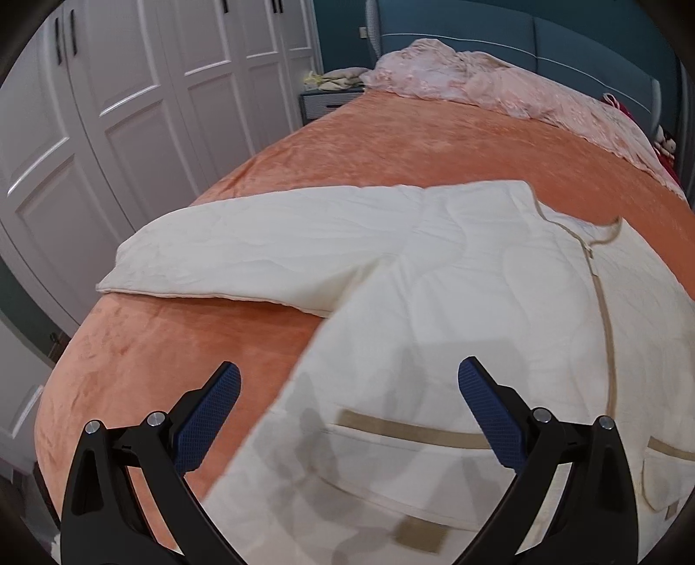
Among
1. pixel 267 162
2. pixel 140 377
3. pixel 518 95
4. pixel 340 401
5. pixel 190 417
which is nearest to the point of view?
pixel 190 417

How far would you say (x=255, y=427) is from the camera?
0.470 feet

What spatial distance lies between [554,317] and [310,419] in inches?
7.91

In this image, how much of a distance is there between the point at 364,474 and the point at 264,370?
4.18 inches

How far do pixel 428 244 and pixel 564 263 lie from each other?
0.151 meters

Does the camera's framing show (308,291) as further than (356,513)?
Yes

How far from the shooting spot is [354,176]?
38.4 cm

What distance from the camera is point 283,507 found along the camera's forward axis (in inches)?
4.19

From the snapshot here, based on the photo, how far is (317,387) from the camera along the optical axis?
157 mm

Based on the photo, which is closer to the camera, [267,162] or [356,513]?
[356,513]

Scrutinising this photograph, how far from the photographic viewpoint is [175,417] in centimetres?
6.5

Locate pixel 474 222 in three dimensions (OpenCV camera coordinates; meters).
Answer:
(0.130, -0.061, 0.248)

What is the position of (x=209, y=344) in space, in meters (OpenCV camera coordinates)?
(-0.119, 0.053, 0.203)

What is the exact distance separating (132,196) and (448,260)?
99.2cm

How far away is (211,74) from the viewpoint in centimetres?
75.8

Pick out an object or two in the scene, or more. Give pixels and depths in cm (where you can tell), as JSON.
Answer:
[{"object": "cream quilted coat", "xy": [456, 295], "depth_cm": 19.4}, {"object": "bedside table", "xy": [325, 102], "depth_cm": 130.8}, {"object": "blue headboard", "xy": [565, 39]}, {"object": "orange bed cover", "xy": [391, 147], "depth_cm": 46.2}, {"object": "tan-trimmed zip", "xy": [602, 304]}, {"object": "pink crumpled blanket", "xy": [478, 82], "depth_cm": 74.7}]

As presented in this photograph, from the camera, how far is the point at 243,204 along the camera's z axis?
30.8 cm

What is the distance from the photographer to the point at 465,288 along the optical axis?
0.646 feet
